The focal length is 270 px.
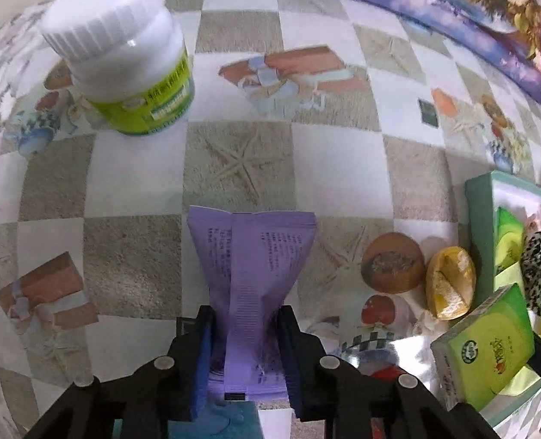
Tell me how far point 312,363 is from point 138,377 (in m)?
0.054

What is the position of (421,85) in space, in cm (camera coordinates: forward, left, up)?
(16.7, -12.3, 11.0)

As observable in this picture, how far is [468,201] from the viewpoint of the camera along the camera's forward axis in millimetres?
156

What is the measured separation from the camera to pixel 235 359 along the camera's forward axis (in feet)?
0.313

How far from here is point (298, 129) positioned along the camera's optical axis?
0.475 ft

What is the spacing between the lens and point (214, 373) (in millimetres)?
98

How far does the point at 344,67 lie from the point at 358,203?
0.098 meters

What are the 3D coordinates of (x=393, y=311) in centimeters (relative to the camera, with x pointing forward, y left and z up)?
(13.5, -7.2, -5.1)

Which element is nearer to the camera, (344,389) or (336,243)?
(344,389)

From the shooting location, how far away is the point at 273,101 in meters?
0.146

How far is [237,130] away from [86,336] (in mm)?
144

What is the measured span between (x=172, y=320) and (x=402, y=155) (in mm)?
166

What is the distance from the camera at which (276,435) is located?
115 millimetres

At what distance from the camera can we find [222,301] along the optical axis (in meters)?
0.104

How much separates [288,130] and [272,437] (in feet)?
0.584

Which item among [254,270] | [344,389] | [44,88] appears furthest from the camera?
[44,88]

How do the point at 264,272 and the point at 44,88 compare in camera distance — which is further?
the point at 44,88

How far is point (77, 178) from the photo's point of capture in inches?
4.87

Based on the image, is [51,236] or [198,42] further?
[198,42]

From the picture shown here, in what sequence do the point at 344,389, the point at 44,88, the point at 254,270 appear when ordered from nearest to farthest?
the point at 344,389 → the point at 254,270 → the point at 44,88

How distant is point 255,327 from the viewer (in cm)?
9.9

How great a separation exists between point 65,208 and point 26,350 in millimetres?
100

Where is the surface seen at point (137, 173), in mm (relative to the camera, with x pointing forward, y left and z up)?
(129, 71, 26)
